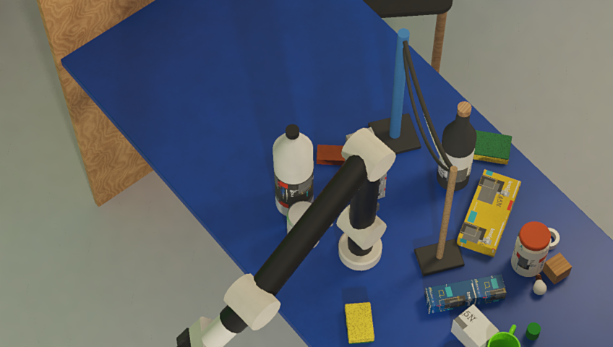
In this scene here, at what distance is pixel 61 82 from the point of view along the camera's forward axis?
3.498 metres

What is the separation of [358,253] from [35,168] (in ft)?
4.615

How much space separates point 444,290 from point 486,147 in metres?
0.395

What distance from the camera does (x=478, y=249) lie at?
10.235ft

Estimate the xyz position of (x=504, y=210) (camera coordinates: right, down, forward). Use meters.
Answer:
(0.451, 0.085, 3.144)

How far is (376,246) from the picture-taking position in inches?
122.20

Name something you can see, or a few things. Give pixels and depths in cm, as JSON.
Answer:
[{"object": "sponge", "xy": [359, 323], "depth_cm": 301.8}, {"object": "cylinder", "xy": [533, 331], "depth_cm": 299.9}]

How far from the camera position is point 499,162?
324.4 centimetres

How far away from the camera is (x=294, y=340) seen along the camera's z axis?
151.01 inches

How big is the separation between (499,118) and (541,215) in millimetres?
1053

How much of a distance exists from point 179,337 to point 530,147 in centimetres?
168.3

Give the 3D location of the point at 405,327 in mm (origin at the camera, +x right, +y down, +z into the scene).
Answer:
(219, 340, 3041)

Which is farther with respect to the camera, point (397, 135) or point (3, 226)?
point (3, 226)

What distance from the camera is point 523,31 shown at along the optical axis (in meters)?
4.361

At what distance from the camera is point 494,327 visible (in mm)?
2971

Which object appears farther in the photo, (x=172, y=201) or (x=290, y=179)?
(x=172, y=201)

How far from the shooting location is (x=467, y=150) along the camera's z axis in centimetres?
306.0

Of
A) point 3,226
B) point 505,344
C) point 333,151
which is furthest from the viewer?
point 3,226
